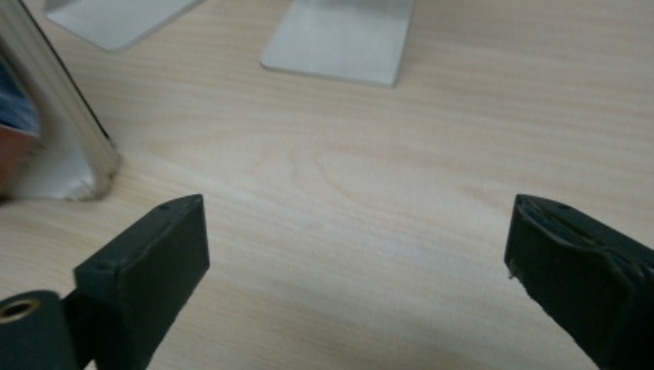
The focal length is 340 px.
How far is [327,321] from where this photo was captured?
12.6 cm

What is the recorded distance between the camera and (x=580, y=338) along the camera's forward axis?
0.07 m

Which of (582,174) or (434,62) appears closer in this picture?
(582,174)

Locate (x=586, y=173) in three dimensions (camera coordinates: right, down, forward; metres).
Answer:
(0.122, -0.005, 0.156)

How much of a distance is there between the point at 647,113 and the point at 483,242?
124mm

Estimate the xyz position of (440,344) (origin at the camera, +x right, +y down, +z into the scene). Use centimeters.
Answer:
(4.1, 5.7, 12.0)

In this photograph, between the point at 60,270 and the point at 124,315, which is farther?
the point at 60,270

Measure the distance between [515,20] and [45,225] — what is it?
297 mm

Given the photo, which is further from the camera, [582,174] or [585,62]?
[585,62]

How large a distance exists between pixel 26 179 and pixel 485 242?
205mm

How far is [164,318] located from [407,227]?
0.339 ft

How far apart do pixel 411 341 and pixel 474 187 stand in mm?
75

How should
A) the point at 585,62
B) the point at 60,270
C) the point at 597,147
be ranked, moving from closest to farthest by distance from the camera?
1. the point at 60,270
2. the point at 597,147
3. the point at 585,62

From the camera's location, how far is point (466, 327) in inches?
4.82

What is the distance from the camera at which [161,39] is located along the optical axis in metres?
0.23

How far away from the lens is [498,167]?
160mm

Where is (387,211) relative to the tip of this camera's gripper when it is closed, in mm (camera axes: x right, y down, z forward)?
(19, 6, 37)

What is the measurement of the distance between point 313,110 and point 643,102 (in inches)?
6.98

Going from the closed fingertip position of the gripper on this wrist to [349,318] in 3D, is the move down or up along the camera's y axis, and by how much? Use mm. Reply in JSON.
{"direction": "down", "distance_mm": 44}

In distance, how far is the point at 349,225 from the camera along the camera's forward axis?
5.78 inches

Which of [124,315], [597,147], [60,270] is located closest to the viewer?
[124,315]

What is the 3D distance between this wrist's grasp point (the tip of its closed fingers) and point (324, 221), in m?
0.04

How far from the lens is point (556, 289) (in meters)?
0.07

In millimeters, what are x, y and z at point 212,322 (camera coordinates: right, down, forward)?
(-44, 53, 127)

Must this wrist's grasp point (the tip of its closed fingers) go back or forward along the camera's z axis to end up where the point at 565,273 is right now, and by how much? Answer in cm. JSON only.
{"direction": "back", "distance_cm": 4.2}

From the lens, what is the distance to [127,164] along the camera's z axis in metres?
0.17

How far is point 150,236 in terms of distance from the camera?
6.4cm
